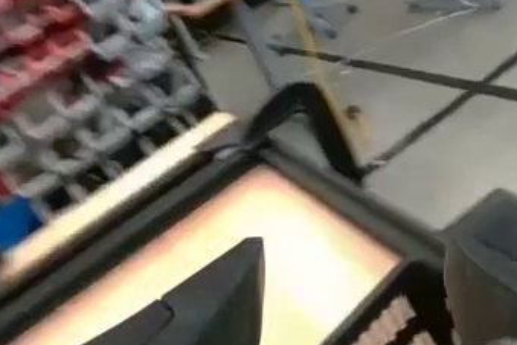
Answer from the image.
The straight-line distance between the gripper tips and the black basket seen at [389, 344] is 12.0cm.
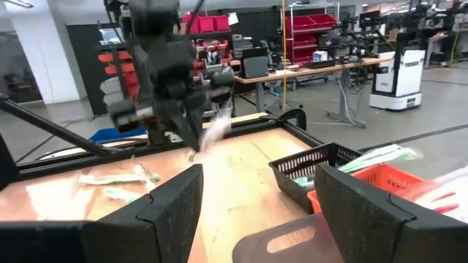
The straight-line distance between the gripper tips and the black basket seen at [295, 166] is 34.5cm.
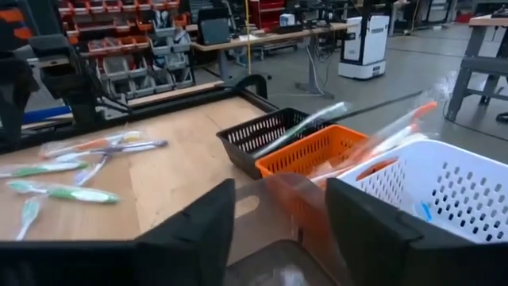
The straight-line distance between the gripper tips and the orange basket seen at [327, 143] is 28.5cm.
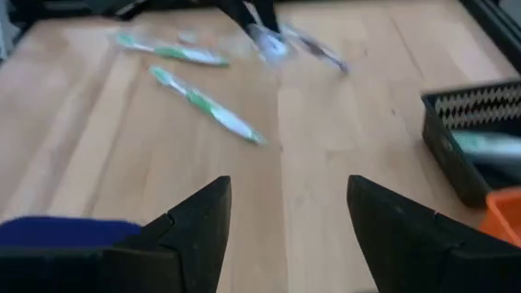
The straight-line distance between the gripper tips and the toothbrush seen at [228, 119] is 24.0cm.
